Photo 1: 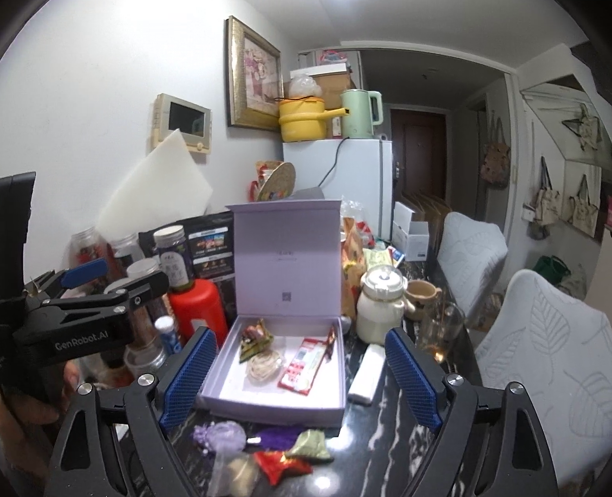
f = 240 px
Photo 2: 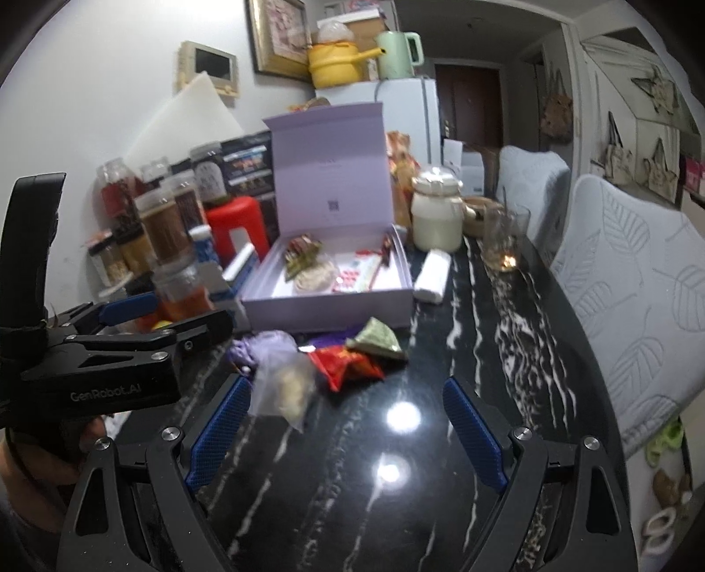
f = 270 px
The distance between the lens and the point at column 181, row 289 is 32.9 cm.
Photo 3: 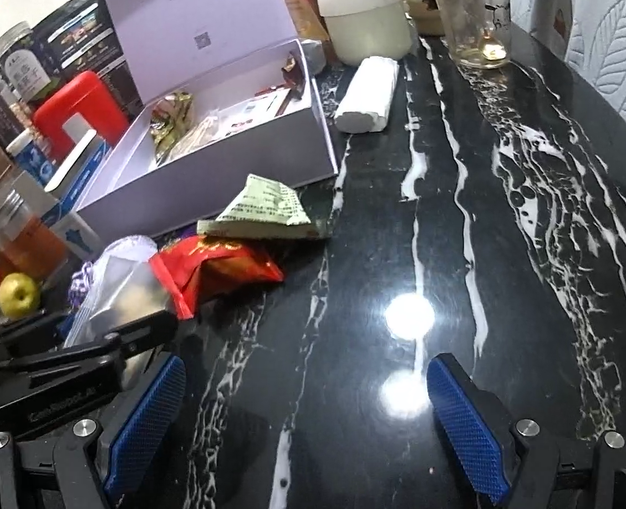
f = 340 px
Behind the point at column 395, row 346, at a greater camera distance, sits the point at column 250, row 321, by 3.6 cm.
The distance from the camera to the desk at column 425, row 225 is 19.1 cm.
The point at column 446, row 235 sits 18.1 cm from the camera.
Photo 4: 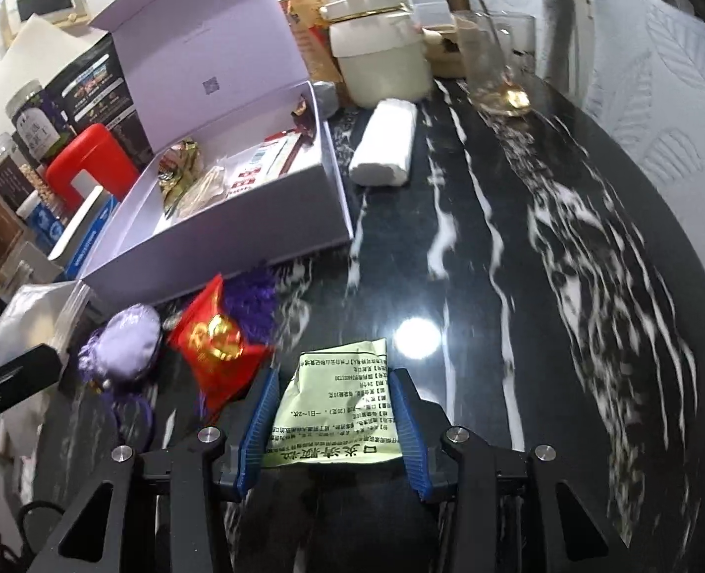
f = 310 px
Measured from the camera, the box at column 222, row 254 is 18.7 cm away.
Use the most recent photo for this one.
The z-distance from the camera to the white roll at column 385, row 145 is 21.9 cm.
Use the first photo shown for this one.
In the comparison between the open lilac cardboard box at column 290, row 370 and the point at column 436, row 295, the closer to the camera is the open lilac cardboard box at column 290, row 370.
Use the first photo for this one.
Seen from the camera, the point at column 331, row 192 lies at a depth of 109.4 cm.
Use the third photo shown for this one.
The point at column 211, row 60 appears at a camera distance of 36.3 cm.
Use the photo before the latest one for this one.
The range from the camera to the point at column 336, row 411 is 14.1 cm.
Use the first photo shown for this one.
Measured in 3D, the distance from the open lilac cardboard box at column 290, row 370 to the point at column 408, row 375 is 36.9 cm.
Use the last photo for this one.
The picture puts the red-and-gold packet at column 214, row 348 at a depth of 13.1 cm.
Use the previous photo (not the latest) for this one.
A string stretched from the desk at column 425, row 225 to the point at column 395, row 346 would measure 7.6 cm.
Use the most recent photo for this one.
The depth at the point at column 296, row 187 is 16.0 cm.
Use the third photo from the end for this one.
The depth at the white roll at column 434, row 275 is 40.0 cm.
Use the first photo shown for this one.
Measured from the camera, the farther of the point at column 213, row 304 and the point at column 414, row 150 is the point at column 414, row 150.
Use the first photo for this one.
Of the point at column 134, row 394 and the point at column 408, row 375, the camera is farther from the point at column 408, row 375.
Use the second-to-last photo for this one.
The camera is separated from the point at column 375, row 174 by 23.3 cm.
